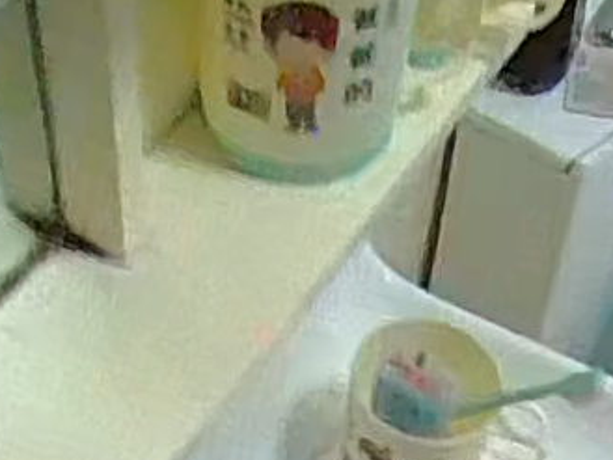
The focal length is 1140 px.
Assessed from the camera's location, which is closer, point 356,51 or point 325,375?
point 356,51

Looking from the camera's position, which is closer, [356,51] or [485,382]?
[356,51]

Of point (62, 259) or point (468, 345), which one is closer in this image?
point (62, 259)

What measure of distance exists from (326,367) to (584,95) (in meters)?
0.316

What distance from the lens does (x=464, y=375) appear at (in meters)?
0.616

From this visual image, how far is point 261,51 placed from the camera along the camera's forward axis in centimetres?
39.0

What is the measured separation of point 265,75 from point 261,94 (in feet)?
0.033

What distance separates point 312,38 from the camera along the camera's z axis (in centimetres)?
38.9

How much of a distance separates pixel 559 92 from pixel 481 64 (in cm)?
36.4

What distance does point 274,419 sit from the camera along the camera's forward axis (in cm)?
65.9

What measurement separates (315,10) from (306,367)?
1.046ft

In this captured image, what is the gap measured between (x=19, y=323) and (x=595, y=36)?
2.003 feet

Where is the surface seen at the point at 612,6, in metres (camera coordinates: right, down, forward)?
(0.235, -0.172, 0.896)

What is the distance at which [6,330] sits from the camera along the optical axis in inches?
15.13

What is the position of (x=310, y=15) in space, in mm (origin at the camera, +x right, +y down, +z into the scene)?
(1, -71, 382)

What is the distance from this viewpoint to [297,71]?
0.398 metres

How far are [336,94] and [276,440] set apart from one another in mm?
303

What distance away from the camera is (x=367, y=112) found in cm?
42.2

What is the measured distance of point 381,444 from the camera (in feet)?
1.945

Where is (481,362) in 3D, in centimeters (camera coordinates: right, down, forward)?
(9.4, 7.1, 61.7)

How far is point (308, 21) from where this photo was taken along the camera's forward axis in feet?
1.259
